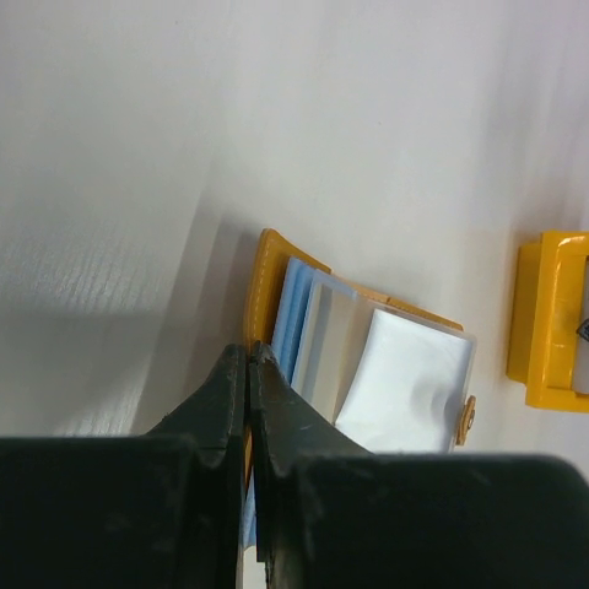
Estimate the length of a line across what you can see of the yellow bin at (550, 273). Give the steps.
Actual size ≈ 12.1 cm
Opposite edges: (569, 232), (569, 410)
Apparent size = 410 - 232 = 178 px
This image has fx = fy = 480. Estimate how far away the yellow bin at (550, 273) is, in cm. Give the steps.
Distance = focal length * actual size / apparent size = 480 * 12.1 / 178 = 32.6 cm
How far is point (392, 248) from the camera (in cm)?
24.3
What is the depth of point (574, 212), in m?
0.420
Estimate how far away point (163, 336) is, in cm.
16.1
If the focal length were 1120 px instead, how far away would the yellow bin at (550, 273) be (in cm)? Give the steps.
Distance = focal length * actual size / apparent size = 1120 * 12.1 / 178 = 76.1 cm
